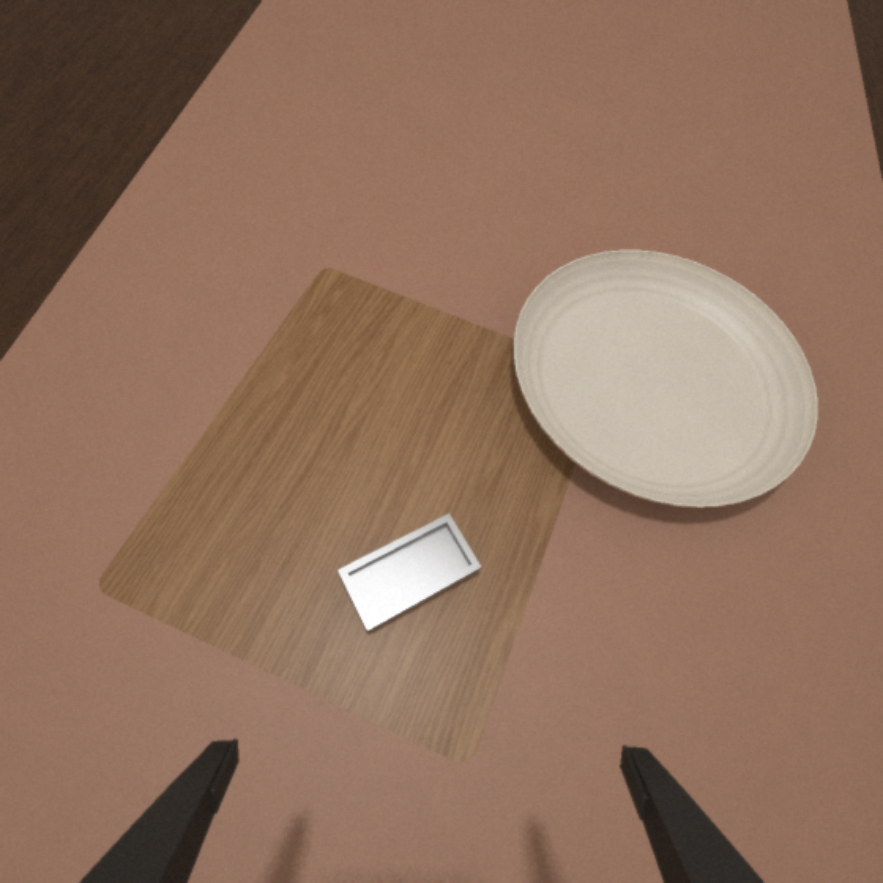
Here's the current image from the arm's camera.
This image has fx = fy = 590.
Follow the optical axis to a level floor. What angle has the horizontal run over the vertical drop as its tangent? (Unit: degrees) 28
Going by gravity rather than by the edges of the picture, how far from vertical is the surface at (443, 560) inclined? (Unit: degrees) 90
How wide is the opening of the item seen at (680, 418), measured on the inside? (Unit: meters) 0.224
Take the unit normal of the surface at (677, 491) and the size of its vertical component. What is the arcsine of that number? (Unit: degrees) 60
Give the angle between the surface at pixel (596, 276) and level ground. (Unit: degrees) 36
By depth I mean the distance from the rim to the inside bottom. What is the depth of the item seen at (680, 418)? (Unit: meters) 0.022
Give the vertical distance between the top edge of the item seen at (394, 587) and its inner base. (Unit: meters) 0.008
